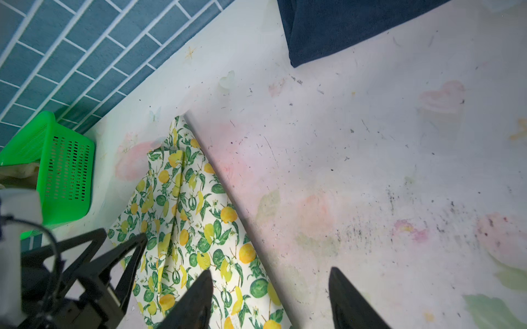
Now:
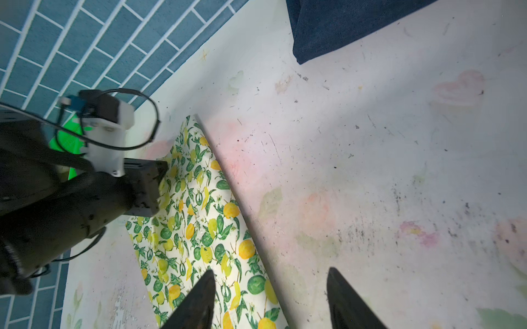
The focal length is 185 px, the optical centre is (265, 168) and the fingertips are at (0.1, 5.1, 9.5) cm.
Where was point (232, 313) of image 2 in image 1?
[234, 318]
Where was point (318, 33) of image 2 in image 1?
[314, 38]
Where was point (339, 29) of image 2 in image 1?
[334, 36]
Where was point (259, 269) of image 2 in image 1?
[261, 272]
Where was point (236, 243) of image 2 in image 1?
[236, 247]
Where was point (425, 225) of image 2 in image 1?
[417, 223]
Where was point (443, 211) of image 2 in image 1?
[432, 209]
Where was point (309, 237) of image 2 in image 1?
[309, 238]
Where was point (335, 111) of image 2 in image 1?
[330, 115]
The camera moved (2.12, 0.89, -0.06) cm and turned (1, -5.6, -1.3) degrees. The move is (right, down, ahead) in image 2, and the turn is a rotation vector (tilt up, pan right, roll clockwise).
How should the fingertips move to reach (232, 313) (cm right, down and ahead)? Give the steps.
Same point in image 1: (234, 318)
Lens distortion: small
With the camera's turn undone = (234, 318) rotated by (-1, 5.6, 1.3) degrees = (249, 321)
Disparity in x = 249 - 232 = 17 px
Pixels from centre = 249 - 265 = -16 px
Depth = (focal length × move right - pixels from centre × move ahead) / disparity = (185 × 2.12 - (-16) × (-0.06)) / 17 = (392.2 - 0.96) / 17 = 391.24 / 17 = 23.0 cm
Right of the camera ≈ -4.0 cm
Down from the camera ≈ 16.8 cm
Offset = (right, down, depth) - fingertips = (-4.0, 16.8, 23.0) - (0.1, 5.1, 9.5) = (-4.1, 11.7, 13.5) cm
Would closing now pinch that exact spot? no
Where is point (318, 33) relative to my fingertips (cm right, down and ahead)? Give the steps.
Same point in image 1: (314, 38)
Lens distortion: small
With the camera's turn undone = (314, 38) rotated by (-1, 5.6, 1.3) degrees = (336, 40)
Disparity in x = 336 - 318 = 18 px
Pixels from centre = 336 - 265 = 71 px
Depth = (focal length × move right - pixels from centre × move ahead) / disparity = (185 × 2.12 - 71 × (-0.06)) / 18 = (392.2 - (-4.26)) / 18 = 396.46 / 18 = 22.0 cm
Right of the camera ≈ 6.3 cm
Down from the camera ≈ -15.1 cm
Offset = (right, down, depth) - fingertips = (6.3, -15.1, 22.0) - (0.1, 5.1, 9.5) = (6.2, -20.2, 12.5) cm
Would closing now pinch that exact spot? no
